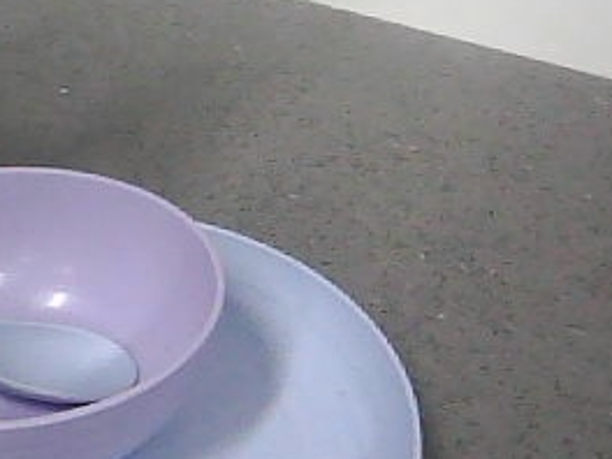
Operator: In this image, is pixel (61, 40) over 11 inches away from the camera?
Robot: Yes.
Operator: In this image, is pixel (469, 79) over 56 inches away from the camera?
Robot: No.
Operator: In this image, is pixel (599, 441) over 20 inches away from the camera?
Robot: No.
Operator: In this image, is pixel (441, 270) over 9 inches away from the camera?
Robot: Yes.
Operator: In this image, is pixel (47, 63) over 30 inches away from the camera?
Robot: No.
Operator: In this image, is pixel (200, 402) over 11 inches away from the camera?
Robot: Yes.
